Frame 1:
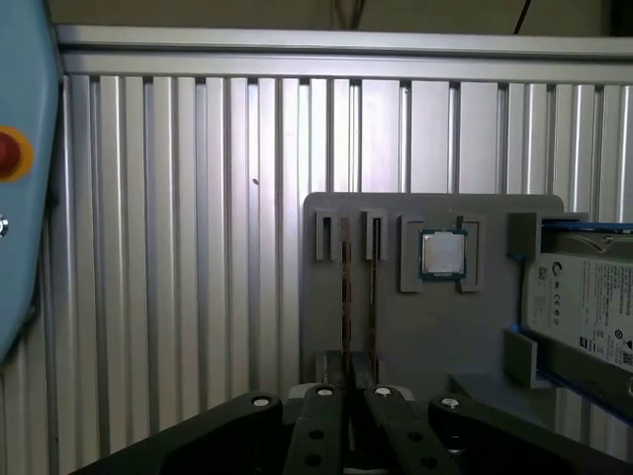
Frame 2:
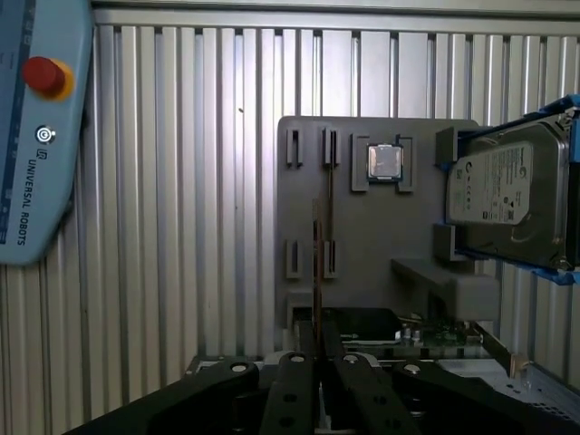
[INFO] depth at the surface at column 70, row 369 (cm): 36.9
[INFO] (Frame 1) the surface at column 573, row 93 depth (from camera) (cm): 30.9
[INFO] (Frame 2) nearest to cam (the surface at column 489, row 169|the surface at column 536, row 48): surface at column 489, row 169
